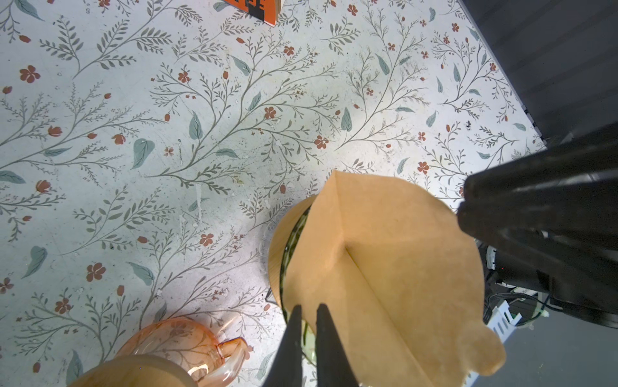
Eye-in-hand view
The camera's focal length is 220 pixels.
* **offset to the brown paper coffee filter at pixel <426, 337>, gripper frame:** 62 millimetres to the right / 26 millimetres down / 7 millimetres forward.
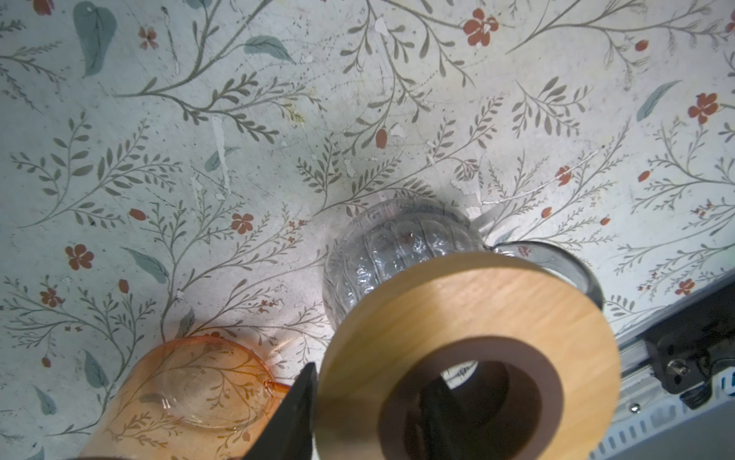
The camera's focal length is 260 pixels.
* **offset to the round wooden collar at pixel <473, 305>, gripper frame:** 29 millimetres to the right / 39 millimetres up / 8 millimetres back.
